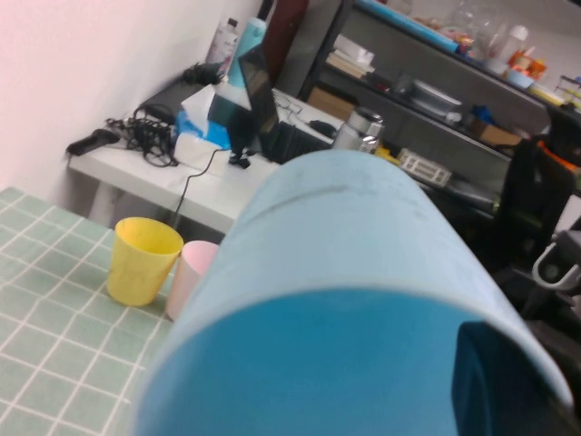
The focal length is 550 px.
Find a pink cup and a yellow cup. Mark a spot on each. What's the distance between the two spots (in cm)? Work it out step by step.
Pink cup: pixel (198, 253), depth ≈ 66.4 cm
Yellow cup: pixel (136, 279), depth ≈ 61.8 cm
Difference in the image plane ≈ 6.6 cm
Depth difference = 66.4 - 61.8 = 4.6 cm
Distance = sqrt(difference in the image plane^2 + depth difference^2) = sqrt(6.6^2 + 4.6^2) = 8.0 cm
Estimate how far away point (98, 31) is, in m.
0.852
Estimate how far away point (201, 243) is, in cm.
67.3
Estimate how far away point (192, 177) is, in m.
1.064
